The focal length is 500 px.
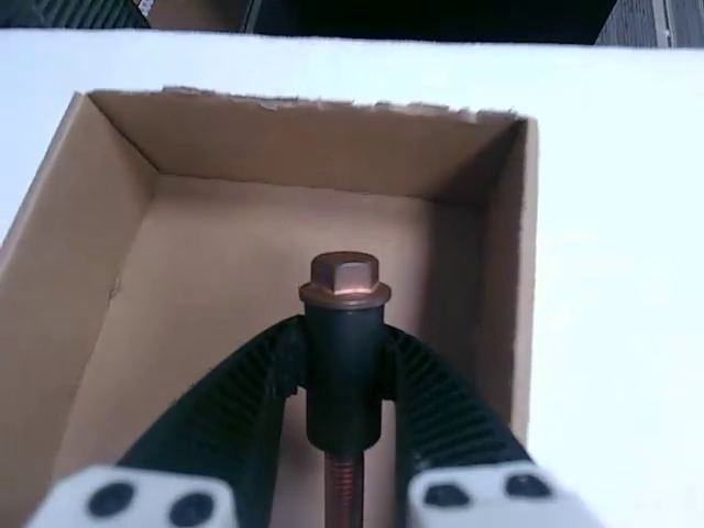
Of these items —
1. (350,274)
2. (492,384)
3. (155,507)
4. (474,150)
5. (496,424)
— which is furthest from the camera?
(474,150)

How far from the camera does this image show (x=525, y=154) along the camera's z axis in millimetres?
157

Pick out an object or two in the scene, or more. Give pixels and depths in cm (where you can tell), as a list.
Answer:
- sleeve [343,380]: 12.0 cm
- cardboard box [298,144]

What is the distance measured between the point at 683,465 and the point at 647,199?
0.302 ft

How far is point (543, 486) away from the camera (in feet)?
0.251

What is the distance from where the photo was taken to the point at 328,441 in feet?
0.406

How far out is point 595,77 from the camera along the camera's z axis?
207 millimetres

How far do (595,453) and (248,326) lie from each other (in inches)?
5.02

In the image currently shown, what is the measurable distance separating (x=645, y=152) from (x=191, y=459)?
0.192 m

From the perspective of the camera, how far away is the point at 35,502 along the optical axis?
17.7cm

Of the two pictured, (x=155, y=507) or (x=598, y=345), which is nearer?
(x=155, y=507)

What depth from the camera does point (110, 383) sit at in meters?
0.194

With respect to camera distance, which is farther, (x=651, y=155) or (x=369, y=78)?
(x=369, y=78)

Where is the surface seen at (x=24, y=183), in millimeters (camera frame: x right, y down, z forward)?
(-150, -34, 231)

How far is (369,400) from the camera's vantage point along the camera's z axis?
0.123m

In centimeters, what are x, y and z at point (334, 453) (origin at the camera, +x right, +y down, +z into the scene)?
(-0.3, 4.9, 12.4)

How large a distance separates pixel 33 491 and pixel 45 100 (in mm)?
178

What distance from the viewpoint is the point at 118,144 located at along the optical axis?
20.5 centimetres
